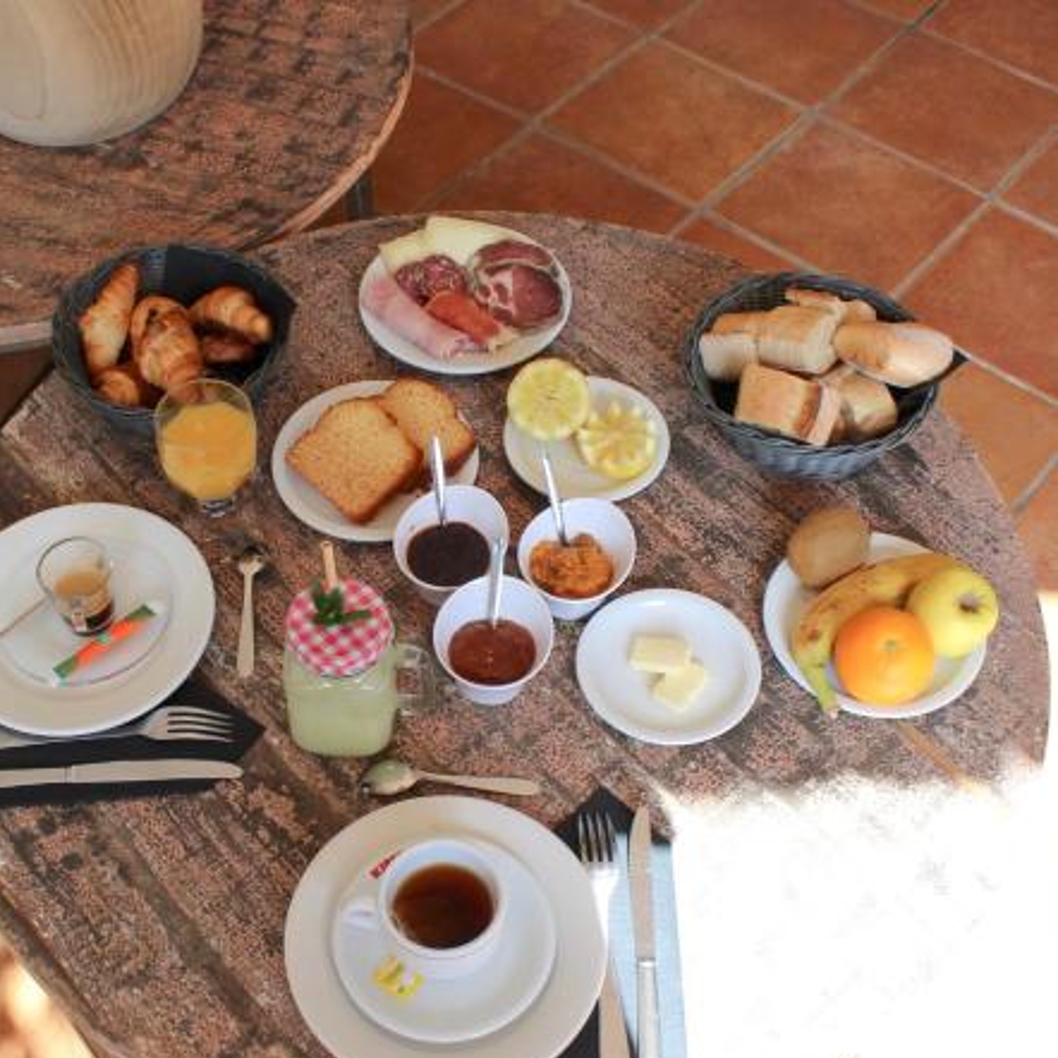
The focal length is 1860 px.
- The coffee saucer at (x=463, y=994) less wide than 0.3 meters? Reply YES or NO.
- YES
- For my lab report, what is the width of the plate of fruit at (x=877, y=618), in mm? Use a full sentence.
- The width of the plate of fruit at (x=877, y=618) is 177 millimeters.
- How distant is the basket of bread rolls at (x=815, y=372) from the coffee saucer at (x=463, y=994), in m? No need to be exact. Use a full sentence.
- The estimated distance from the basket of bread rolls at (x=815, y=372) to the coffee saucer at (x=463, y=994) is 0.61 meters.
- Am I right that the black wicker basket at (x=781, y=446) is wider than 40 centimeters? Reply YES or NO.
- NO
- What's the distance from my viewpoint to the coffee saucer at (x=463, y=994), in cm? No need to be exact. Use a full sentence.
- Looking through the camera, the coffee saucer at (x=463, y=994) is about 128 centimeters away.
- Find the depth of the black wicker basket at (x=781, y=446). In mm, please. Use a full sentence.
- Looking through the camera, the black wicker basket at (x=781, y=446) is about 1531 millimeters away.
